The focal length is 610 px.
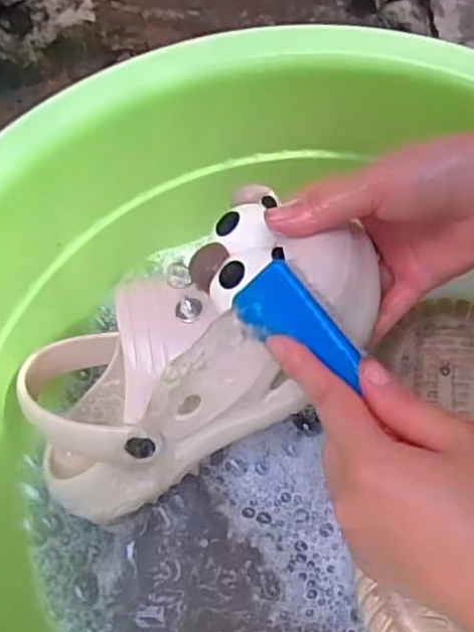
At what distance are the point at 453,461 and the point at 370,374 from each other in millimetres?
56

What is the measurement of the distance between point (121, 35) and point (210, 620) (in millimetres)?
539

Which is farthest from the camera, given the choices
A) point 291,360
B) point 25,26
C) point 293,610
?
point 25,26

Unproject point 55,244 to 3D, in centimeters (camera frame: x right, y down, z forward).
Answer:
(-10.5, -4.0, 38.3)

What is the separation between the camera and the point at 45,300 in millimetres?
424

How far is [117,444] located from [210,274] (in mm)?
104

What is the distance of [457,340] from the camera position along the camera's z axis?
376mm

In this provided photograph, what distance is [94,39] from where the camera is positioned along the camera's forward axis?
2.117 feet

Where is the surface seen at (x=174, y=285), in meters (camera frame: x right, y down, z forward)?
(-0.034, -0.015, 0.352)

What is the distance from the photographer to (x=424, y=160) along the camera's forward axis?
303 millimetres

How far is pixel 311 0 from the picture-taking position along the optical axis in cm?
64.5

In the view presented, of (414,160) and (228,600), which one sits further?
(228,600)

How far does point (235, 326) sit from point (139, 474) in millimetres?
119

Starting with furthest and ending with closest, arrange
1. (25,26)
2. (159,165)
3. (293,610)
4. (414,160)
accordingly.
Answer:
1. (25,26)
2. (159,165)
3. (293,610)
4. (414,160)

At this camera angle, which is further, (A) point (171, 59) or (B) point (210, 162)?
(B) point (210, 162)

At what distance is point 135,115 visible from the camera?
0.36m

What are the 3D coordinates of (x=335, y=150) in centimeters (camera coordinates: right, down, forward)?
(6.4, -10.2, 39.7)

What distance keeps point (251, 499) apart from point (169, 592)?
74 millimetres

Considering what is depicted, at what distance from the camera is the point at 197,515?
377mm

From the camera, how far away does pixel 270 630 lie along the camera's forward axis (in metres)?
0.35

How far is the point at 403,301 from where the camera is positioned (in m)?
0.34

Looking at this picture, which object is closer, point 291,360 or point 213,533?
point 291,360
